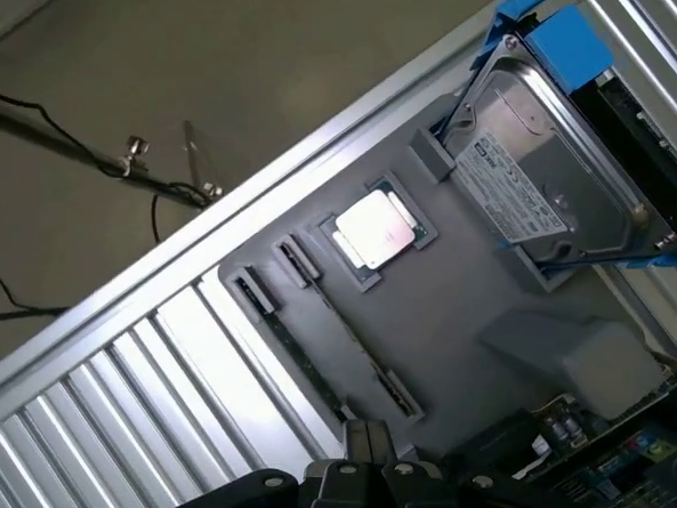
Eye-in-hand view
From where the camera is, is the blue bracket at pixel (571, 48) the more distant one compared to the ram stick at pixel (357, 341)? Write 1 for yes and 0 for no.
0

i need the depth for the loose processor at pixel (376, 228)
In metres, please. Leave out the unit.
0.29

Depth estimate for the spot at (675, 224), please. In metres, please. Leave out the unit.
0.16

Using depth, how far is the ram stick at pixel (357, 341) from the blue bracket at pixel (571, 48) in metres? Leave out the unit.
0.19

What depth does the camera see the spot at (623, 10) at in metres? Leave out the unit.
0.32

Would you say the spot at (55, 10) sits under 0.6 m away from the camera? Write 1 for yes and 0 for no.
0

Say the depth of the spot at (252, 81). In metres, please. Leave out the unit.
1.19

